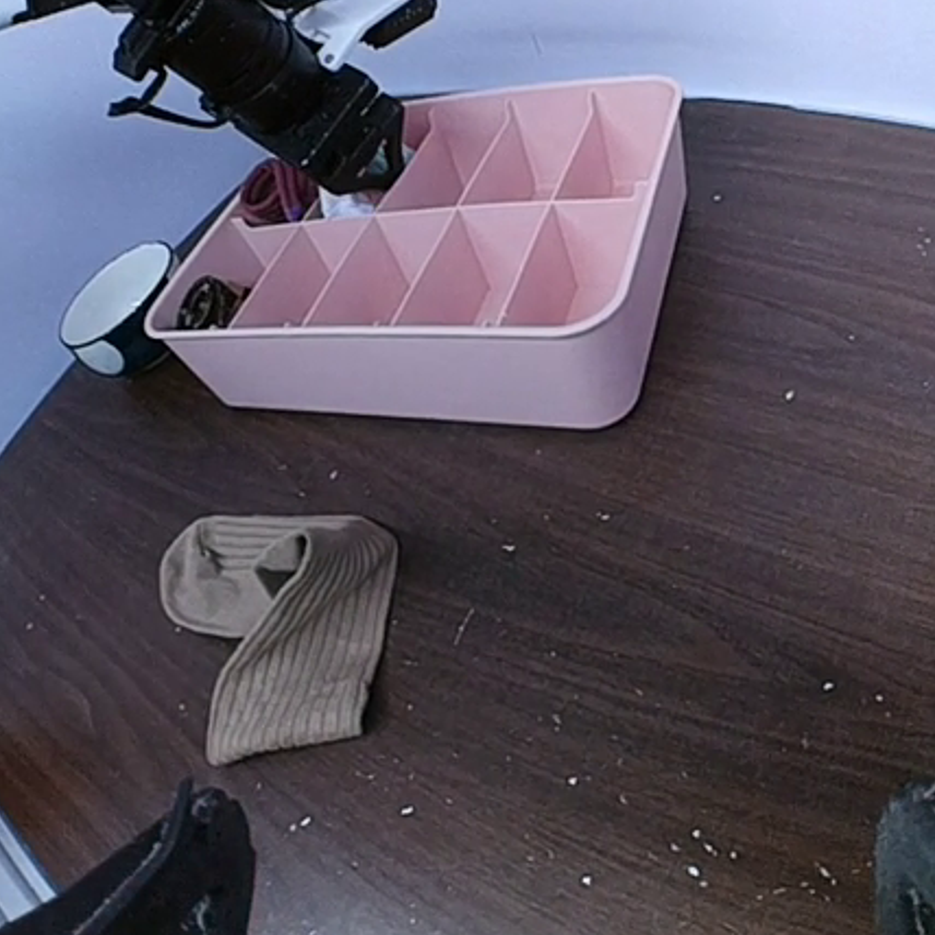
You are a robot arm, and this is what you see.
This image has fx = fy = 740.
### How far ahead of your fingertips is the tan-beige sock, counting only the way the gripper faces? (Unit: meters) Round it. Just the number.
0.19

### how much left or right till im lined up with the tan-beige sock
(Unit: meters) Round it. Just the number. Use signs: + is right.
-0.11

